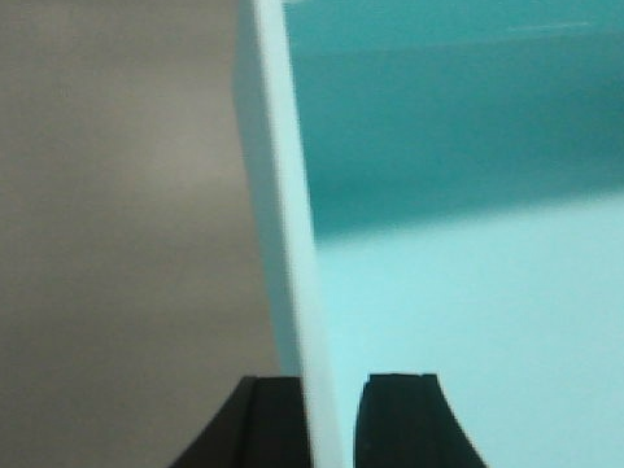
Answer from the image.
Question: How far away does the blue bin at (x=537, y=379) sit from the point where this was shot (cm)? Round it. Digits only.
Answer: 20

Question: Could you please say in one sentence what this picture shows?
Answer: It is a blurry close-up of two black gripper fingers on either side of the thin wall of a light turquoise, bin-like object, with a plain greyish-brown surface on the left.

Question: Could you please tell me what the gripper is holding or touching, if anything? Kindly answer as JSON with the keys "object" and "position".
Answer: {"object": "light blue-green wall or rim", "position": "between the two black fingers"}

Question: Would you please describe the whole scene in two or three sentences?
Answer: A light turquoise object that looks like an open bin fills the right side of the view, with its pale rim running from the top down to the bottom. To the left is a plain, blurry greyish-brown surface. Two black gripper fingers reach in from the bottom edge, one on each side of the rim.

